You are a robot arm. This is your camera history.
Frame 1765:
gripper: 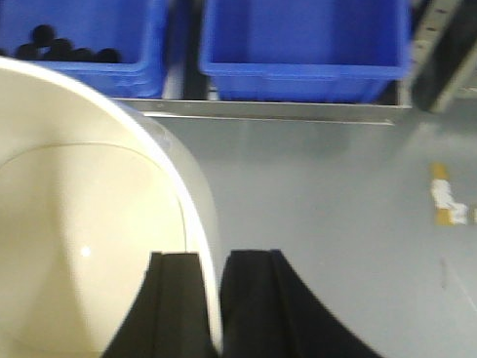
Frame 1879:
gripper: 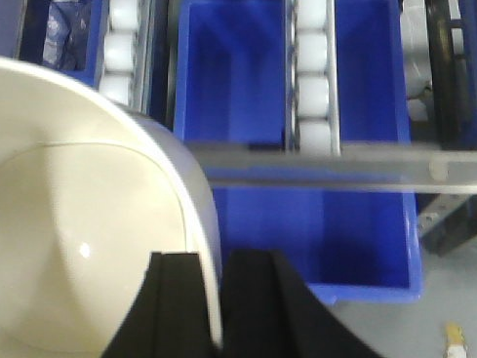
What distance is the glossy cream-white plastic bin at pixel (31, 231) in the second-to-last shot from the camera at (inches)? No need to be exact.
7
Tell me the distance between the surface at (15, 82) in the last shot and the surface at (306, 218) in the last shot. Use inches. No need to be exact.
28
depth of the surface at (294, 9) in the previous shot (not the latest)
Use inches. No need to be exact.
40
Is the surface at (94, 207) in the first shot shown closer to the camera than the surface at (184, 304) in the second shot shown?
no
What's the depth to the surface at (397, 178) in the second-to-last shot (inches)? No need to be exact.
40
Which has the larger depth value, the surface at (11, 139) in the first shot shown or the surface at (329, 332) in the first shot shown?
surface at (11, 139) in the first shot shown
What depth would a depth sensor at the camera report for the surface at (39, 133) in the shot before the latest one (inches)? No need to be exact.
6
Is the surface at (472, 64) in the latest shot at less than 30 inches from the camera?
yes
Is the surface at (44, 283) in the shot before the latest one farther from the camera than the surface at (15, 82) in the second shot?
yes
